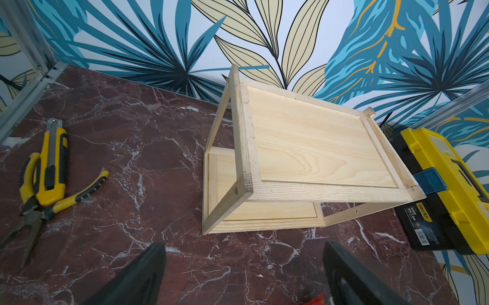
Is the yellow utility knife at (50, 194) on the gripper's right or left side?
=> left
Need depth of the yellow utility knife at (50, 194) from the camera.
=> 10.6 in
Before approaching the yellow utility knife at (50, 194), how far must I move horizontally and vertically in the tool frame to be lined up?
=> left 12.0 in; down 3.5 in
